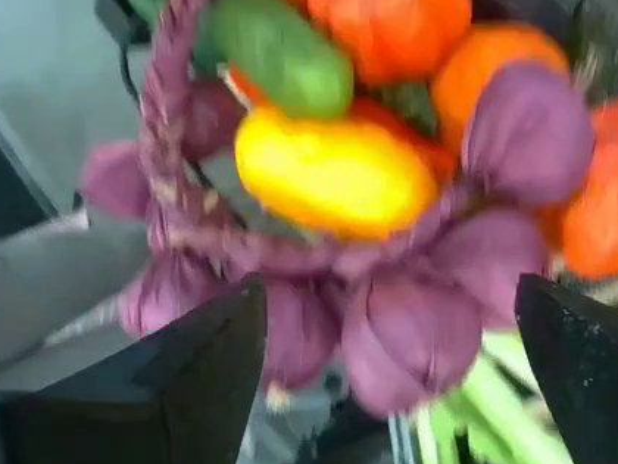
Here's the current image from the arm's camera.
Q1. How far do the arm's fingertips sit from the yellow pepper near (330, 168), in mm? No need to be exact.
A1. 106

